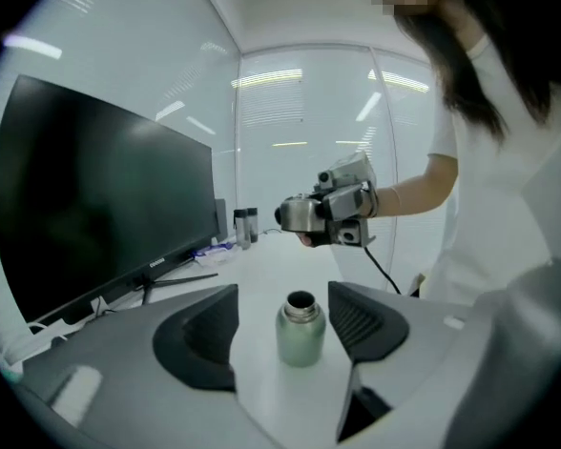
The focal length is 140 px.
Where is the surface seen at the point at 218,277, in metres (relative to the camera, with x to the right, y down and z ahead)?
(-0.198, 0.175, 0.432)

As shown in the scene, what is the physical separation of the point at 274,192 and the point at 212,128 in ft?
1.865

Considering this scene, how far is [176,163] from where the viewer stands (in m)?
0.338

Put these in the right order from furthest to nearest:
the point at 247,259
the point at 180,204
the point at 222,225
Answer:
the point at 222,225, the point at 247,259, the point at 180,204

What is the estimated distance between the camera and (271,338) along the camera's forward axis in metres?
0.226

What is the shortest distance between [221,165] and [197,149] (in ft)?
1.387

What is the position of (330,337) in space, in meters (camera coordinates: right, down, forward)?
(0.089, 0.205, 0.215)

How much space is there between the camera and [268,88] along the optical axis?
0.826 metres

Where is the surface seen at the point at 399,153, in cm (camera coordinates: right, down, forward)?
(83.2, -48.7, 76.2)

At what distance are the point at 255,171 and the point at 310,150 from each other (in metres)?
0.414

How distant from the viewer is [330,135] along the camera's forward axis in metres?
0.836

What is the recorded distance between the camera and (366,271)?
926 mm

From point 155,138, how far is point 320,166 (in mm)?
881

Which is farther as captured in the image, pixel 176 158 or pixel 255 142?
pixel 255 142

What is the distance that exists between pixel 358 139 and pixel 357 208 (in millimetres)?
961

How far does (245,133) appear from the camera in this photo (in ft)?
3.049

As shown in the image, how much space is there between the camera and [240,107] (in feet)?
2.917

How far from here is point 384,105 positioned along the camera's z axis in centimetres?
70.7

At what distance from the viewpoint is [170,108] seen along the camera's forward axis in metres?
0.382

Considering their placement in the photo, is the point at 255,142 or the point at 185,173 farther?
the point at 255,142

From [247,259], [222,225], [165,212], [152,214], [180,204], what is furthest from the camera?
[222,225]

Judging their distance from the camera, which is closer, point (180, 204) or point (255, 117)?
point (180, 204)

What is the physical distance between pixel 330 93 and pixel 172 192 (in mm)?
1155
